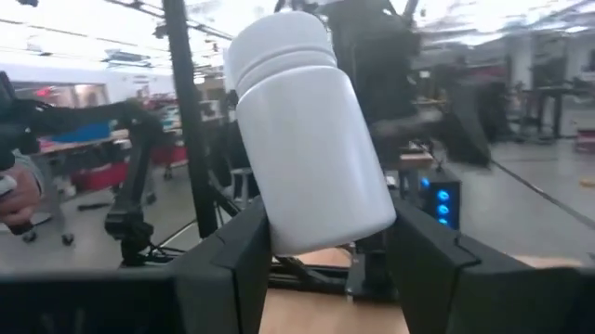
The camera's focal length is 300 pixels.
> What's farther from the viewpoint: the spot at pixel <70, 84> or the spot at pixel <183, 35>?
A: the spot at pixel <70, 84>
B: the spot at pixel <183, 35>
A
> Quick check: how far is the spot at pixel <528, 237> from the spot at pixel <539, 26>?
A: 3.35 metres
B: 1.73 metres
A
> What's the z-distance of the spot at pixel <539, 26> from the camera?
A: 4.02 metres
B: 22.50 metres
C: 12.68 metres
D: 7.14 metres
A
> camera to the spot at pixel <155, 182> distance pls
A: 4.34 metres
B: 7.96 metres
A
